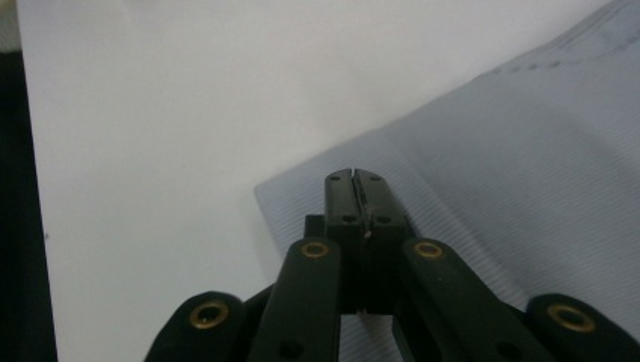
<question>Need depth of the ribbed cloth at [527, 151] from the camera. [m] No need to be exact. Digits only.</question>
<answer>0.14</answer>
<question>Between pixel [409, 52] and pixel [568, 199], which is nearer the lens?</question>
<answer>pixel [568, 199]</answer>
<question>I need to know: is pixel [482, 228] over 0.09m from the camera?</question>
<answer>yes</answer>
